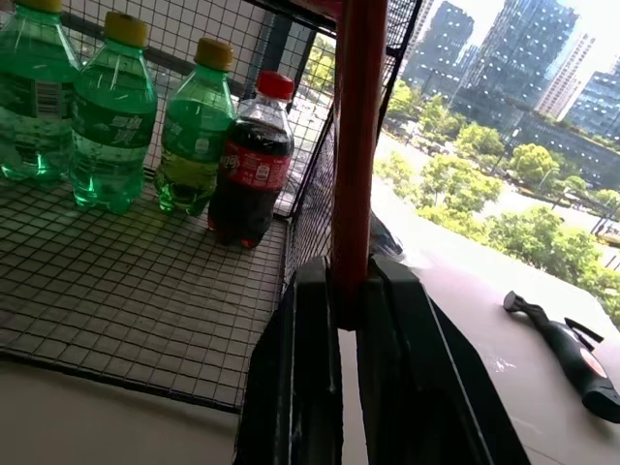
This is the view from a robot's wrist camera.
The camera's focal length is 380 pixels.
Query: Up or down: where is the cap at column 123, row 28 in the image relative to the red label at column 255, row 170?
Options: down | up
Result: up
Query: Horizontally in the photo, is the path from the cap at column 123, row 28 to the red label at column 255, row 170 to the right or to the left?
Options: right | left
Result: right
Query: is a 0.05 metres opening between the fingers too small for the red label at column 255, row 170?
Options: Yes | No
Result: No
